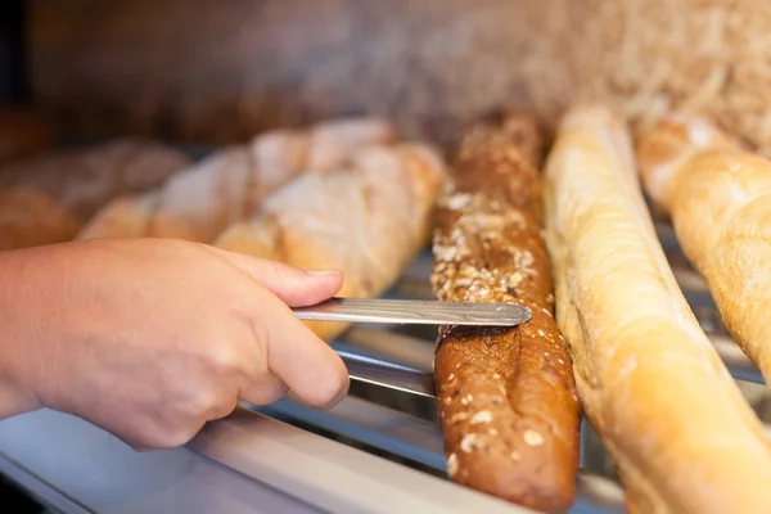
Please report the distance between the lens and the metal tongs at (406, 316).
480 millimeters
